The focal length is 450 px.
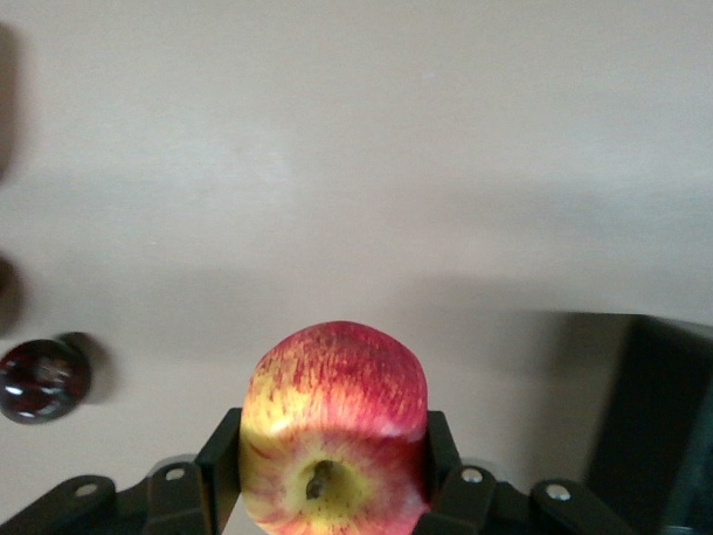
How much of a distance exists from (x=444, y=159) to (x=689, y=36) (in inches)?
6.89

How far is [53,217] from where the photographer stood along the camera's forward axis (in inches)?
13.33

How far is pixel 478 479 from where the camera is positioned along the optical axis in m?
0.110

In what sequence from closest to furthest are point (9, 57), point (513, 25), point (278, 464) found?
1. point (278, 464)
2. point (513, 25)
3. point (9, 57)

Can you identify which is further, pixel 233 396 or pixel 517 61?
pixel 233 396

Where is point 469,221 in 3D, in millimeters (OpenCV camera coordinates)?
(80, -33, 322)

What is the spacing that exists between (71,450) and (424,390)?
356 millimetres

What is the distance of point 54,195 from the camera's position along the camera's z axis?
33.6 cm

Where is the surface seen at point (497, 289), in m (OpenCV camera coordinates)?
(0.103, 0.016, 0.329)

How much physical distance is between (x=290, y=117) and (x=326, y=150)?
0.034m

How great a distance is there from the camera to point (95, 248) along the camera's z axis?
34.1 cm

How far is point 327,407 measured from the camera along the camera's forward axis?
0.432ft

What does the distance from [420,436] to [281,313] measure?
8.59 inches

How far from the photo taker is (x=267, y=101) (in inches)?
12.45

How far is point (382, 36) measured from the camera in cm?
30.5

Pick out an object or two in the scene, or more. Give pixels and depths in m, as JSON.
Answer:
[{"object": "apple", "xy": [332, 433], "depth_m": 0.131}, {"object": "dark plum", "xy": [40, 381], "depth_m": 0.313}]

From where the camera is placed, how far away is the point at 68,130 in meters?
0.327

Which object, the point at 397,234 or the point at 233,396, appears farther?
the point at 233,396
